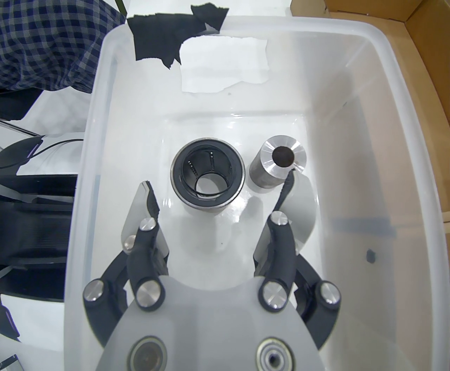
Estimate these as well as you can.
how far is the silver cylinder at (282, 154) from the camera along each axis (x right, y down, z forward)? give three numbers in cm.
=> [5.3, -2.1, 13.8]
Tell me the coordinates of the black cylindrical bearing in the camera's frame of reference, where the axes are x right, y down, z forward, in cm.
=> [-0.7, -1.7, 13.5]
